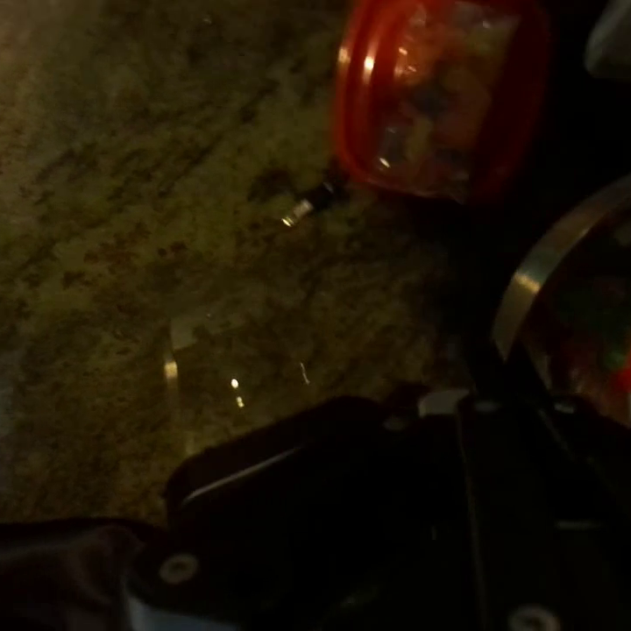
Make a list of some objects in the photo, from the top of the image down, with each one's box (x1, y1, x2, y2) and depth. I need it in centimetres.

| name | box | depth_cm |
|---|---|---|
| red plastic container | [333, 0, 552, 203] | 44.1 |
| small black metal object | [282, 160, 348, 227] | 47.7 |

